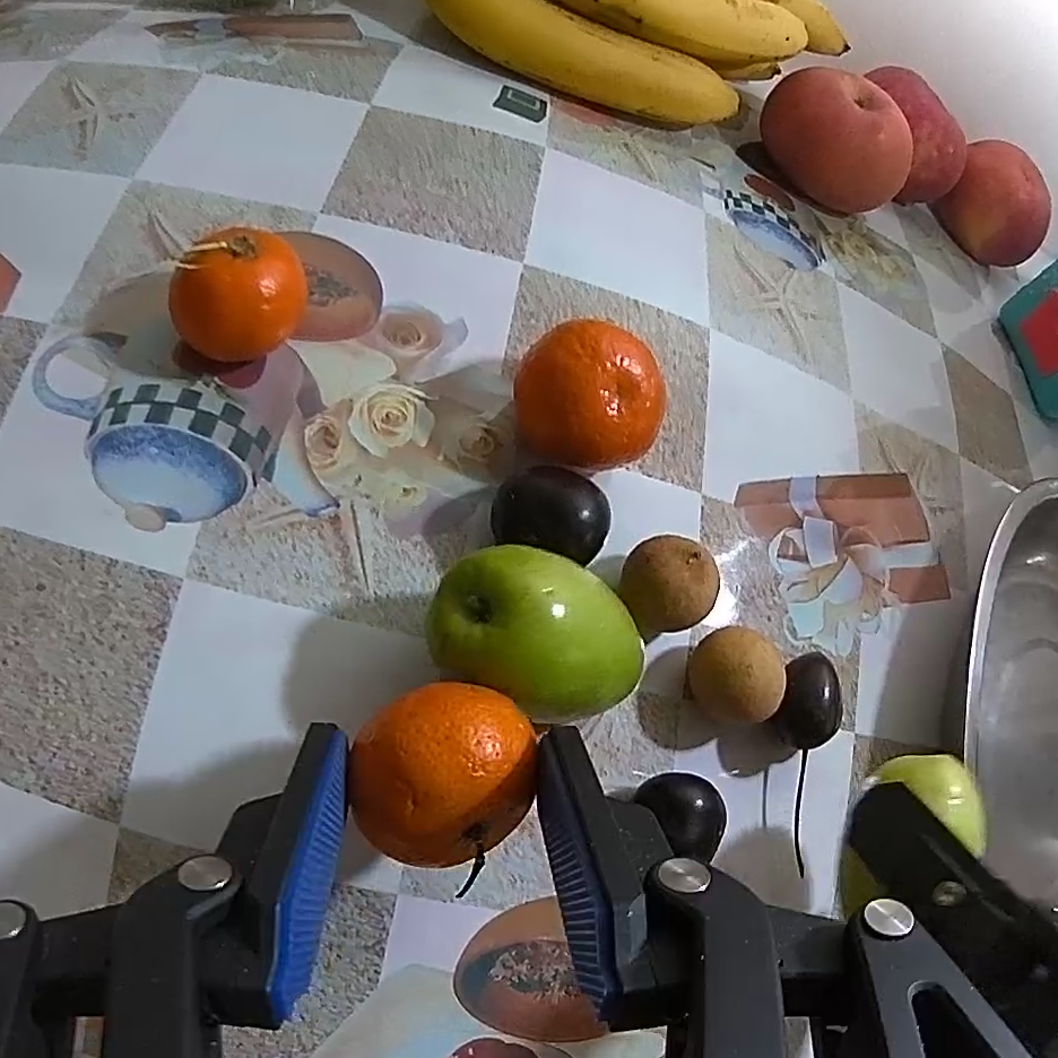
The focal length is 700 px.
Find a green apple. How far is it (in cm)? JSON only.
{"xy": [526, 623], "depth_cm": 13.3}
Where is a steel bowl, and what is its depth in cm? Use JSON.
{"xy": [1022, 725], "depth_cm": 20.2}
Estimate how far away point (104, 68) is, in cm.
20.4
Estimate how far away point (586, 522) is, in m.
0.163
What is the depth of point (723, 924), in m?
0.064
